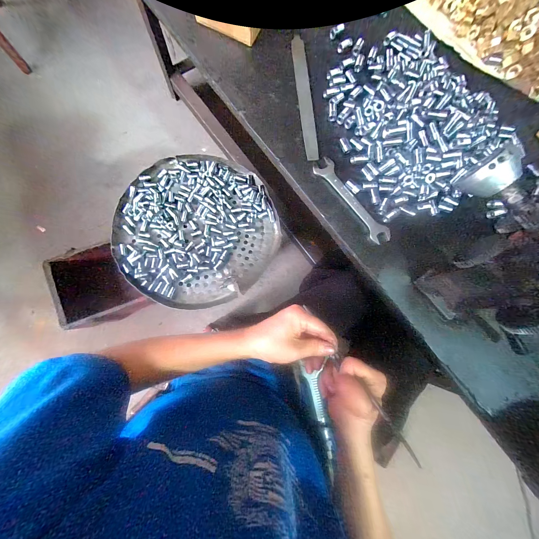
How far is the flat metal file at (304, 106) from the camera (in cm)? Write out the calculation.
Edge pixels: (296, 34), (313, 161)
Real span across the view ≈ 23.2 cm
Span in the image = √((313 - 296)² + (161 - 34)²) = 128 px
Focal length ≈ 230 px
Distance from the camera = focal length · real span / span in the image = 230 · 23.2 / 128 = 41.7 cm
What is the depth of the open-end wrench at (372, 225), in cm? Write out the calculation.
Edge pixels: (319, 160), (388, 241)
Real span across the view ≈ 18.3 cm
Span in the image = √((388 - 319)² + (241 - 160)²) = 106 px
Distance from the camera = focal length · real span / span in the image = 230 · 18.3 / 106 = 39.7 cm
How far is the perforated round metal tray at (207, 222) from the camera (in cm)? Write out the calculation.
Edge pixels: (111, 235), (282, 235)
Real span across the view ≈ 42.3 cm
Span in the image = 282 - 111 = 171 px
Distance from the camera = focal length · real span / span in the image = 230 · 42.3 / 171 = 56.9 cm
